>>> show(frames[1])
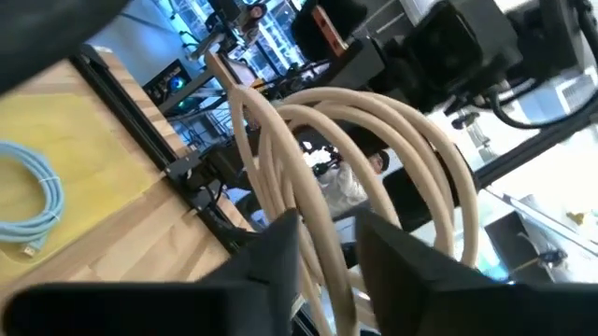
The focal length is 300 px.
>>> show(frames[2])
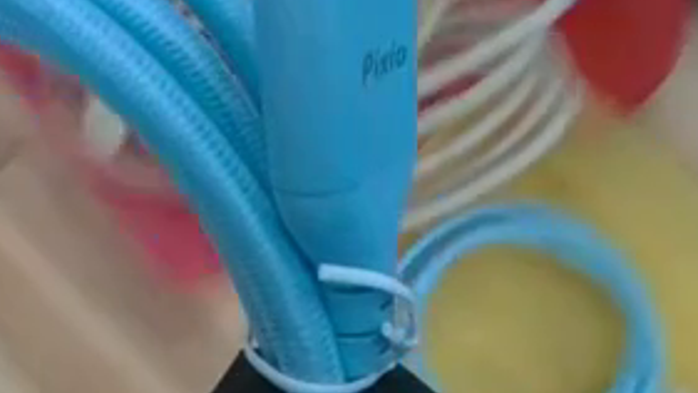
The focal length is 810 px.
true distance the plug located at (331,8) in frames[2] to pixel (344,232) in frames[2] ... 0.023 m
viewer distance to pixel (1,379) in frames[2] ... 0.356 m
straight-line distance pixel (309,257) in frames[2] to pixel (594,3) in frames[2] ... 0.387 m
